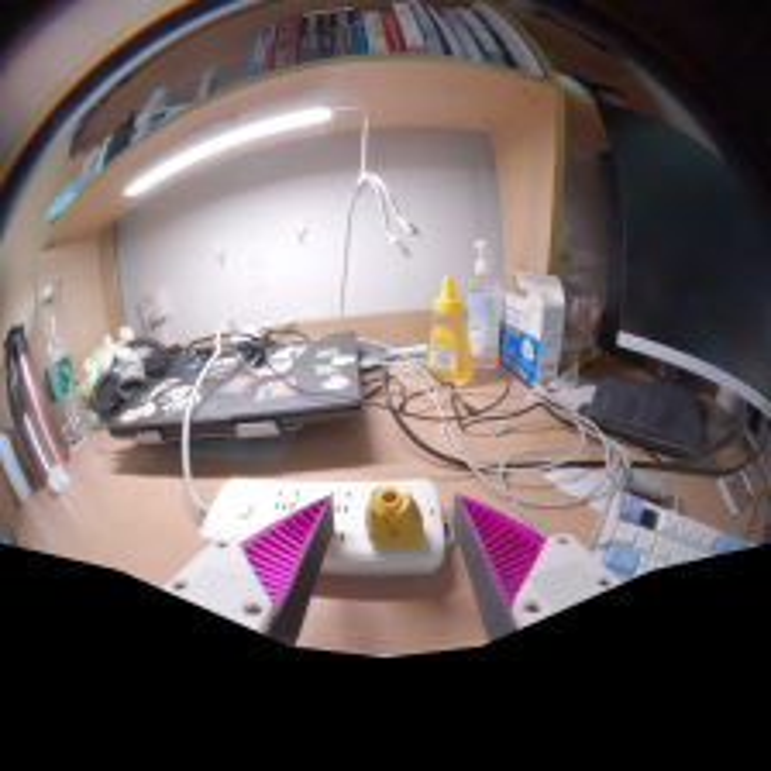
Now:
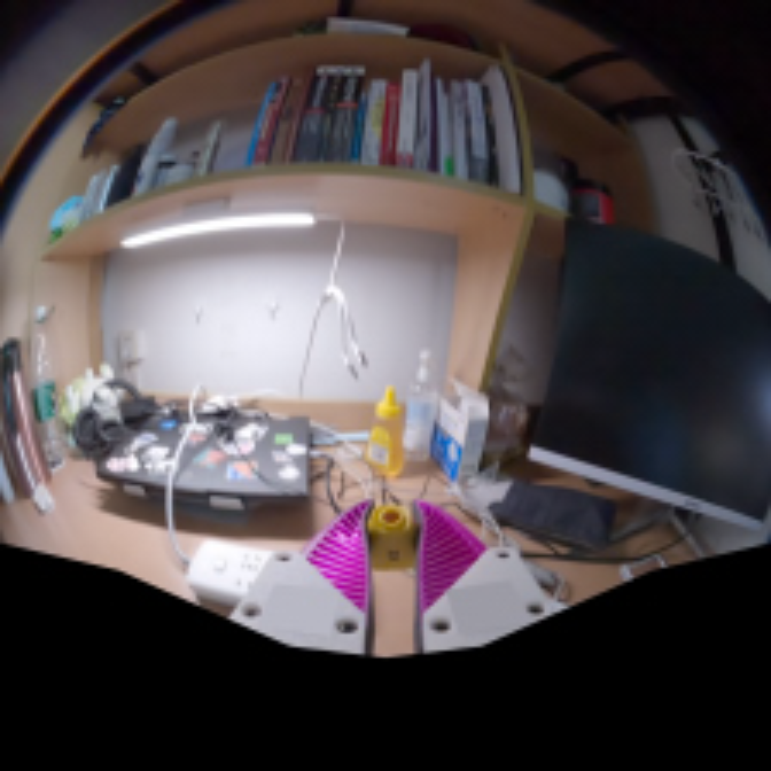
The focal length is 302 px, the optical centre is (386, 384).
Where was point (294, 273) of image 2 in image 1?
[319, 193]
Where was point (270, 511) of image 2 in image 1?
[315, 437]
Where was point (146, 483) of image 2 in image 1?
[161, 425]
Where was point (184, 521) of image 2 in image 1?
[207, 464]
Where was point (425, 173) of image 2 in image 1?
[440, 57]
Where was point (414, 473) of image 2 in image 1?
[484, 381]
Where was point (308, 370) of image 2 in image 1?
[349, 291]
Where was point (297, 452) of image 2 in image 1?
[345, 362]
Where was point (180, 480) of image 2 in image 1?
[200, 412]
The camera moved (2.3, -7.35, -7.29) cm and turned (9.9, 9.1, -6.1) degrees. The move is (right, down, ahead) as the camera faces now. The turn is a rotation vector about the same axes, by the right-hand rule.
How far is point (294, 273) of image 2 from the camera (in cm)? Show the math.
Match in image 1: (319, 193)
Lens distortion: too large to triangulate
Estimated depth ≈ 67.8 cm
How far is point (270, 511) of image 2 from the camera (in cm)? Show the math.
Match in image 1: (315, 437)
Lens distortion: too large to triangulate
Estimated depth ≈ 37.4 cm
